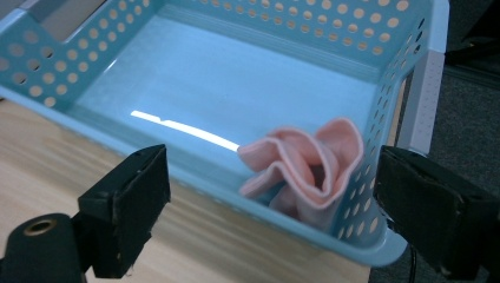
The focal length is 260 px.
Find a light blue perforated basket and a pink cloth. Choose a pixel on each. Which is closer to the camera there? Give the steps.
Light blue perforated basket: at (186, 73), depth: about 26.8 cm
Pink cloth: at (304, 159), depth: about 17.8 cm
Comparison: 17.8 < 26.8
Closer to the camera: pink cloth
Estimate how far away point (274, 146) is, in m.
0.177
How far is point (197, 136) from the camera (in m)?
0.235
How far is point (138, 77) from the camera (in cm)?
26.7
